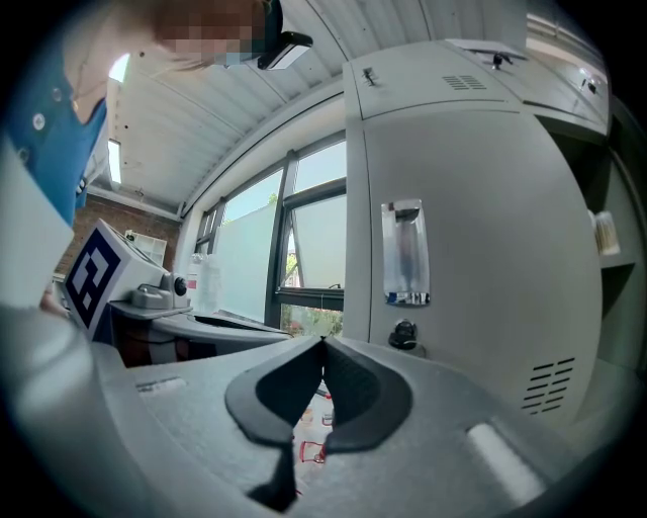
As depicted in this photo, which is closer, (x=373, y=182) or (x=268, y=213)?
(x=373, y=182)

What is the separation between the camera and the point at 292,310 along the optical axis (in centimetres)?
132.4

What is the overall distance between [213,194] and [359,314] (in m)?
3.137

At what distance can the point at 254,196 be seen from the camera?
6.097ft

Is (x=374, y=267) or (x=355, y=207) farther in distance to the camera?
(x=355, y=207)

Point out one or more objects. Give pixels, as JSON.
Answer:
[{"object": "clear label holder", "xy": [406, 254]}]

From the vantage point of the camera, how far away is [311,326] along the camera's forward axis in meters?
1.213

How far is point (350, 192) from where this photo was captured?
7.31 inches

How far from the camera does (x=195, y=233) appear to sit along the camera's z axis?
271.9 cm

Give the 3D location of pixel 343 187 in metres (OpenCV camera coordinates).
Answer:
(0.144, -0.540, 1.089)

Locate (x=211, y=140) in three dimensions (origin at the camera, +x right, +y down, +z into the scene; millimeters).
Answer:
(-1510, -1600, 1462)

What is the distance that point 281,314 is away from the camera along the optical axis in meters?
1.257

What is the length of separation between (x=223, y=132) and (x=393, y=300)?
2.469 meters

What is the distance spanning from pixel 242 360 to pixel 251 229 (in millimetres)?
1883

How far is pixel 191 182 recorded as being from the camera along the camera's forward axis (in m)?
2.226

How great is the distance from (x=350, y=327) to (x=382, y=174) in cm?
18.1

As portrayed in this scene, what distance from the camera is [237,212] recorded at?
2038 millimetres

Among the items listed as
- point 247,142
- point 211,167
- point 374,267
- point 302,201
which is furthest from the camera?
point 211,167
